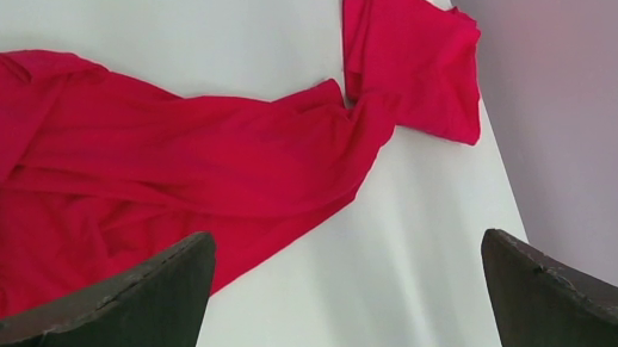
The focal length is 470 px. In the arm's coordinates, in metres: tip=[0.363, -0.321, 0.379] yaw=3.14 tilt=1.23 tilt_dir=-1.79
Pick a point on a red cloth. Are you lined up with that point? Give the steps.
Red cloth: pixel (94, 167)
Where the gripper would land if lowered vertically: (156, 297)
Gap right in the image ≈ -0.070 m
Gap up in the image ≈ 0.116 m
Image right, in the arm's axes = (cos(yaw), sin(yaw)) = (cos(3.14), sin(3.14)) = (-1.000, 0.002)
Image up, in the arm's axes = (-sin(yaw), cos(yaw)) = (-0.002, -1.000)
Move = gap right × image right + gap up × image up = -0.070 × (-1.000, 0.002) + 0.116 × (-0.002, -1.000) = (0.070, -0.116) m
Goal = tip + move = (0.363, -0.321) + (0.070, -0.116) = (0.433, -0.437) m
Distance to move = √(0.070² + (-0.116)²) = 0.135 m
Lined up (within 0.02 m)? 0.135 ≥ 0.02, so no
